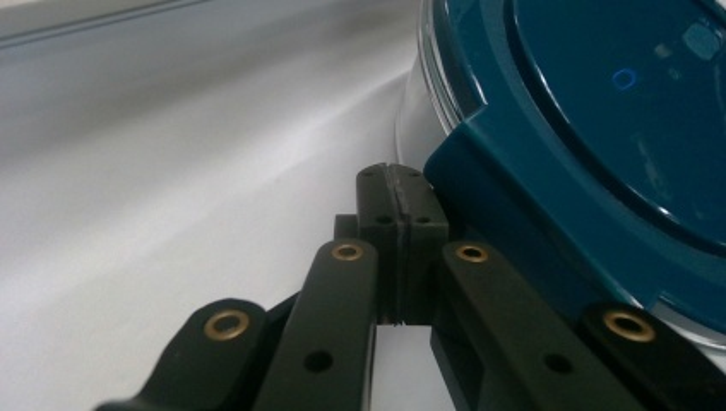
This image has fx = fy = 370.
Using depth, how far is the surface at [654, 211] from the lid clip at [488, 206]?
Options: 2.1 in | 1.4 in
1.4 in
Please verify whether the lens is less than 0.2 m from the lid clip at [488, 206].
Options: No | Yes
Yes
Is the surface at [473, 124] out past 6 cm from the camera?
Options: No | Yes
Yes
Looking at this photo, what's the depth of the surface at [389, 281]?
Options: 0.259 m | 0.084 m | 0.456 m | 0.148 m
0.084 m
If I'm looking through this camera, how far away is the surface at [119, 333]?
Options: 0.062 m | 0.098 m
0.098 m
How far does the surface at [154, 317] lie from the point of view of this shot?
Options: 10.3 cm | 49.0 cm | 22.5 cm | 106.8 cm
10.3 cm
